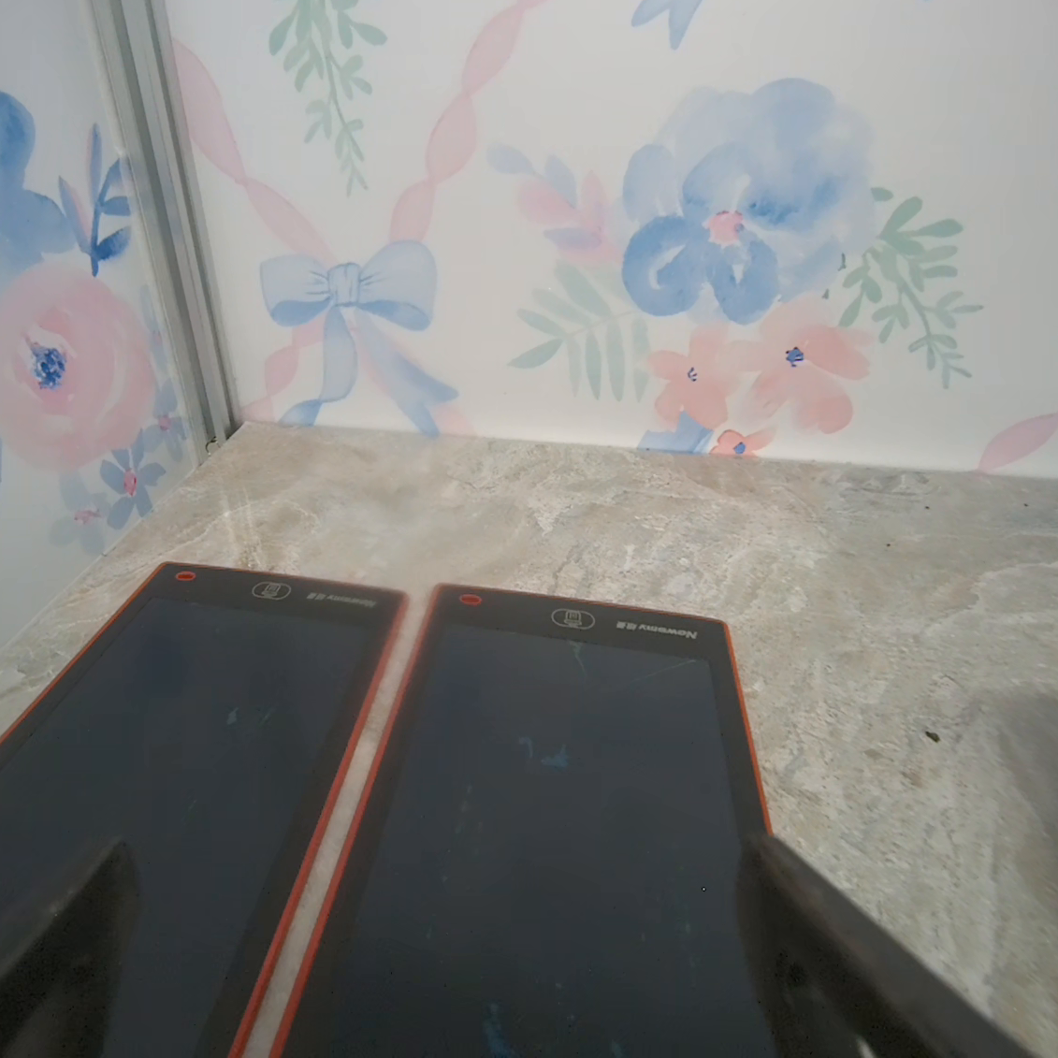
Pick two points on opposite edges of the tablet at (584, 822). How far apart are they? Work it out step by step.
Actual size: about 14.4 cm
Endpoints: (355, 822), (766, 822)
Size in pixels = 766 - 355 = 411 px
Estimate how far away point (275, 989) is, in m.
0.185
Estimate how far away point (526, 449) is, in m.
0.464
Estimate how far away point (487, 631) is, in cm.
30.3
